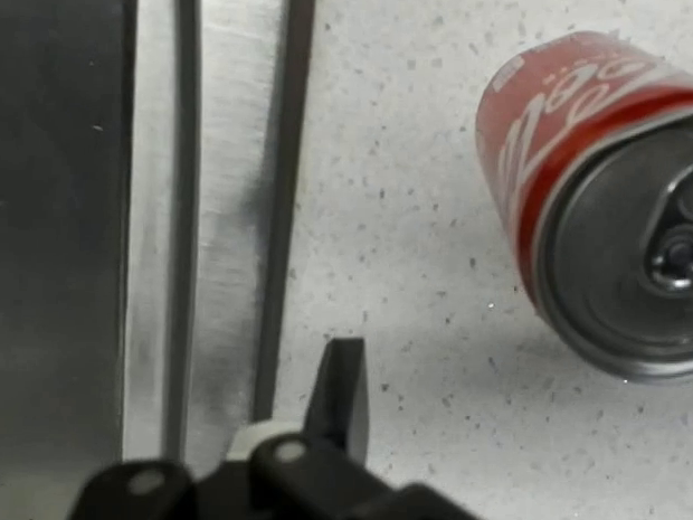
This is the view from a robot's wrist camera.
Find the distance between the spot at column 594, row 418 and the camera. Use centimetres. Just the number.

27.6

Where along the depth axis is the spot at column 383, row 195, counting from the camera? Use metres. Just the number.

0.252

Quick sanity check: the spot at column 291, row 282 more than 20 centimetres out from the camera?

Yes

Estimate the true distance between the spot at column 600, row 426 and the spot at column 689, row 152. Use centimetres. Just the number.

16.3

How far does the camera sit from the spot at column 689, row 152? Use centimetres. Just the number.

13.6

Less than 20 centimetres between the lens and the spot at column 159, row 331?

No

